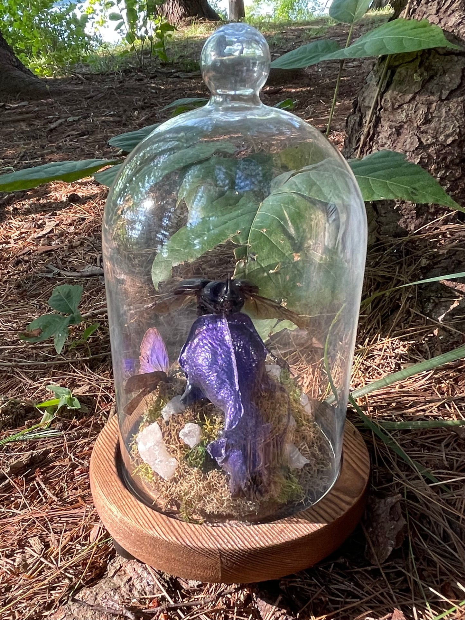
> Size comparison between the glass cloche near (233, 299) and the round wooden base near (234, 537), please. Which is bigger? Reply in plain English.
The glass cloche, I'd say.
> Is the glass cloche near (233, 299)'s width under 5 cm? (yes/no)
no
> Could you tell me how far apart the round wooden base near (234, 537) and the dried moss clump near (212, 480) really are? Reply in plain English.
2.9 cm or so.
